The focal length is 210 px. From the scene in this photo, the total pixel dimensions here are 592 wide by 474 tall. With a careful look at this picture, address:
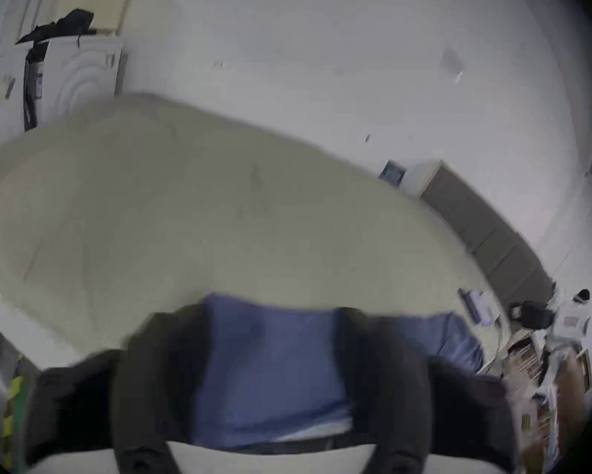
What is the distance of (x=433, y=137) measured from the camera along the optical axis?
1166 mm

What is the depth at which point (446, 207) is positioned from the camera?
110.9 cm

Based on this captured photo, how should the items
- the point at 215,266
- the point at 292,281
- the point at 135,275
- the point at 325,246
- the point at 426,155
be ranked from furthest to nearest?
1. the point at 426,155
2. the point at 325,246
3. the point at 292,281
4. the point at 215,266
5. the point at 135,275

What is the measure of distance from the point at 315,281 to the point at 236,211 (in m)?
0.21

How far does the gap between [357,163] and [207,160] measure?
1.04 meters

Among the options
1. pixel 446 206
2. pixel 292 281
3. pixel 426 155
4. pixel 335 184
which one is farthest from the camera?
pixel 426 155

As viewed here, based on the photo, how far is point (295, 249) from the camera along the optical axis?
409mm

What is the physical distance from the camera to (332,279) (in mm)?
394

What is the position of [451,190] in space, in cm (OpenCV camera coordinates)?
(100.7, -27.0, 109.6)

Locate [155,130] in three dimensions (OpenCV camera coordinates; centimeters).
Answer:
(-45.4, -34.5, 51.7)

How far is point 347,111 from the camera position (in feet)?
3.46

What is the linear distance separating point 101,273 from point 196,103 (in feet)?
3.73

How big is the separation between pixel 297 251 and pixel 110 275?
1.054 feet

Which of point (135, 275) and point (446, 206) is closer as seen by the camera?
point (135, 275)

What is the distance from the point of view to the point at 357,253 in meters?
0.50

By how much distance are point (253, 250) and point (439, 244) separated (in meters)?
0.88

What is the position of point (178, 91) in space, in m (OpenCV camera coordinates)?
(-0.657, -0.827, 0.867)

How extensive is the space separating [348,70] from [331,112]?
0.898 ft

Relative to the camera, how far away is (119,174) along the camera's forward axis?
0.32m

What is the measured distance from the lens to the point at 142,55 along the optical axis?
665 mm

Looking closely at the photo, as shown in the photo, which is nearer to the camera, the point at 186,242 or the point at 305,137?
the point at 186,242

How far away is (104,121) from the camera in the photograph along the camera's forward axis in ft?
1.40

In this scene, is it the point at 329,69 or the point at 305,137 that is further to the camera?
the point at 305,137
